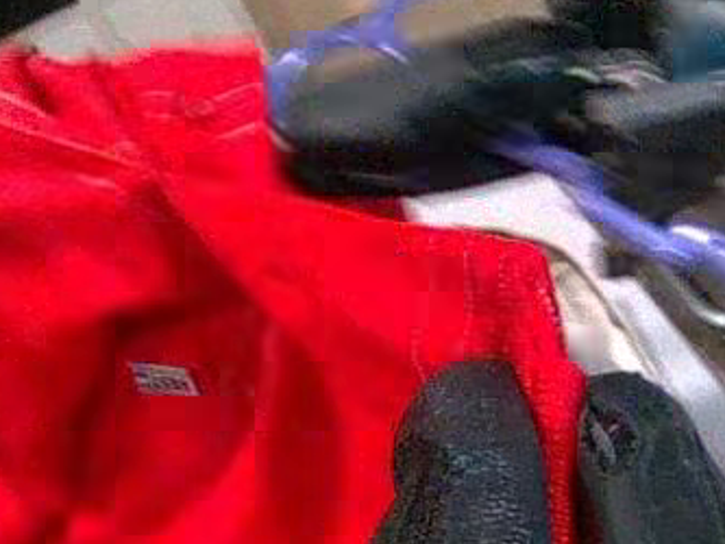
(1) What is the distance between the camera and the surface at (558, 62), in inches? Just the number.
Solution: 7.4
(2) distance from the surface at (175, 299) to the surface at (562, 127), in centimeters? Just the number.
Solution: 10.8
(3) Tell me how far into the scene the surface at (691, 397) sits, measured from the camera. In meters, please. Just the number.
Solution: 0.316
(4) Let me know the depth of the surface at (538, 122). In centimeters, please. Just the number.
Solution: 19.1
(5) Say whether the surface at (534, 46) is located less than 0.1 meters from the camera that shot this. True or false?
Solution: False
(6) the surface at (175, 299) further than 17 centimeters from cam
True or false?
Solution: True
